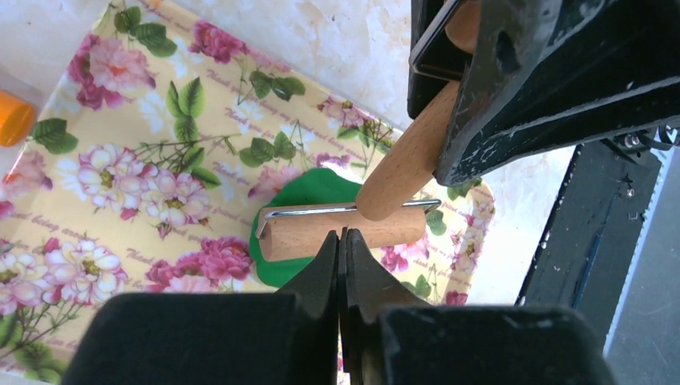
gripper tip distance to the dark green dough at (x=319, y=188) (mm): 92
